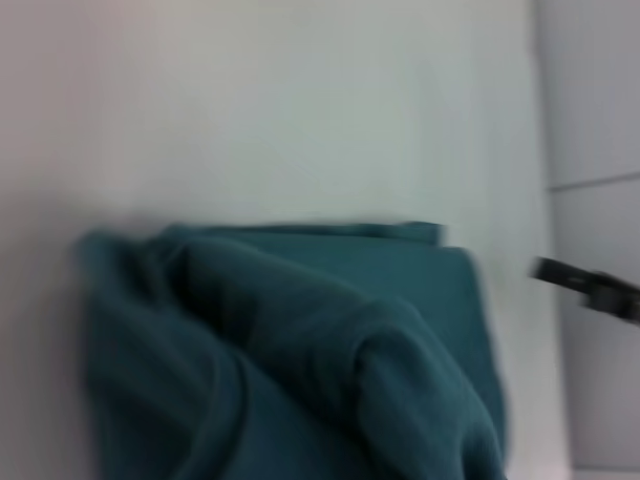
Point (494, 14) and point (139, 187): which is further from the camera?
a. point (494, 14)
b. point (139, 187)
a. point (494, 14)
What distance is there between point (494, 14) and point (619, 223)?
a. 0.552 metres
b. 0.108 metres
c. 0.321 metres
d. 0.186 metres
c. 0.321 metres
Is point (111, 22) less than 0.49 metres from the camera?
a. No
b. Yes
b. Yes
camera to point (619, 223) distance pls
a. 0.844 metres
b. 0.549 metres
a. 0.844 metres
